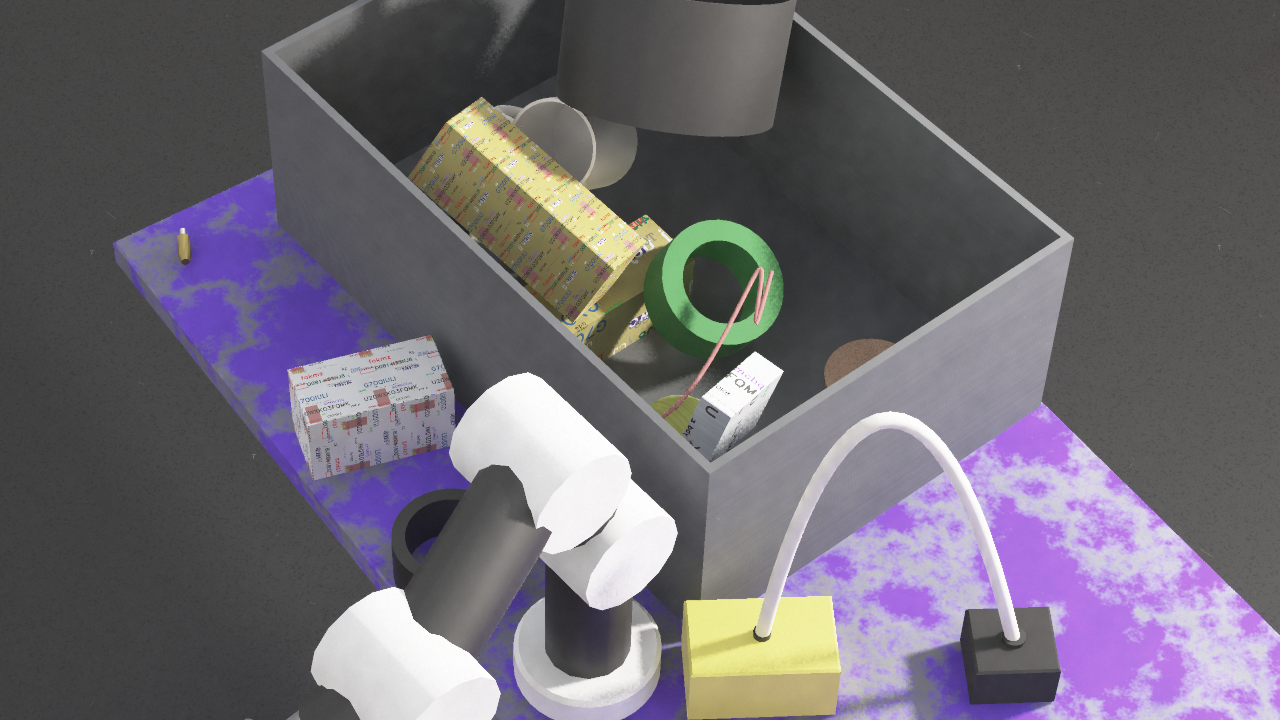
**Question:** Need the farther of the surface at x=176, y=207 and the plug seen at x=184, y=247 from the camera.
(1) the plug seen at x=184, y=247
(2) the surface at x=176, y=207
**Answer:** 2

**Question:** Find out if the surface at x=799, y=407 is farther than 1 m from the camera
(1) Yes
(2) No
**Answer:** 1

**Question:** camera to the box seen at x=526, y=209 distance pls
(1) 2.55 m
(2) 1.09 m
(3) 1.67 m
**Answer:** 1

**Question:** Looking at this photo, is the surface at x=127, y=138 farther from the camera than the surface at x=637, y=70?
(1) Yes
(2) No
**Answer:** 1

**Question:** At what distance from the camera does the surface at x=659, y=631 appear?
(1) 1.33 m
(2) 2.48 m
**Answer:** 2

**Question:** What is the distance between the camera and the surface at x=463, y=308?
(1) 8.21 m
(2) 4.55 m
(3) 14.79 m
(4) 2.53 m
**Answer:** 4

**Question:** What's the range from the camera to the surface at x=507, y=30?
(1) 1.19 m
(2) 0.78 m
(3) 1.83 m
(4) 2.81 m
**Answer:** 4

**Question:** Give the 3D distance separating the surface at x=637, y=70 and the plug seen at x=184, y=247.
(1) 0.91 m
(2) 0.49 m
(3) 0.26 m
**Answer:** 2

